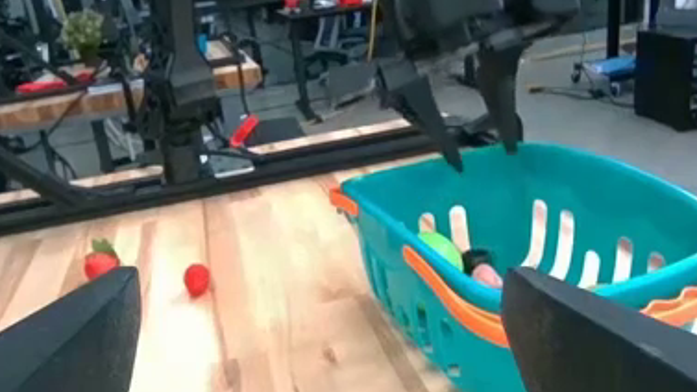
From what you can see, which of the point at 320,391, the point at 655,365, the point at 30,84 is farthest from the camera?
the point at 30,84

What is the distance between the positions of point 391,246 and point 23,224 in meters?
0.530

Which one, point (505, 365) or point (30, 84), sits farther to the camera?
point (30, 84)

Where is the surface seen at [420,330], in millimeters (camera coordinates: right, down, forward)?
(43, 83, 380)

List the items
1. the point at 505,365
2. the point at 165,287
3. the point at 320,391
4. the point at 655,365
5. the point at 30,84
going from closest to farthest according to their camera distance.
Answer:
the point at 655,365 < the point at 505,365 < the point at 320,391 < the point at 165,287 < the point at 30,84

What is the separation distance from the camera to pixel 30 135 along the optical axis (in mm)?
1714

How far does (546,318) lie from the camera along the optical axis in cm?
10.2

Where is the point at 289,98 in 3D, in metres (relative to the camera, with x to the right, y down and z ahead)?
(-0.488, -0.787, 4.863)

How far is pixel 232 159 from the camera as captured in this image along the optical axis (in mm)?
776

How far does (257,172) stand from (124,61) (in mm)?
1288

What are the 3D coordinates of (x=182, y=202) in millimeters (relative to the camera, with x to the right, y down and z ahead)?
(-206, 8, 728)

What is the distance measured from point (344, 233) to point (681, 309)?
35.2 centimetres

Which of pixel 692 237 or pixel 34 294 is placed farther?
pixel 34 294

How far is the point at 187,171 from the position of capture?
726mm

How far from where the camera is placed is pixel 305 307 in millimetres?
470

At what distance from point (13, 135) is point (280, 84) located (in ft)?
10.896

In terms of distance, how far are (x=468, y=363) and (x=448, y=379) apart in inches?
2.04

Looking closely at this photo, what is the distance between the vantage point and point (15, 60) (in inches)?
80.53

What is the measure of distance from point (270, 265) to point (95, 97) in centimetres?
130.9

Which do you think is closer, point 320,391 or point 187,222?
point 320,391

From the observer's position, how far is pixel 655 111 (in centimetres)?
356.6

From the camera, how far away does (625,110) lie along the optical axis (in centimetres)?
388.0

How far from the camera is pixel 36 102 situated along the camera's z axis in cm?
162.5
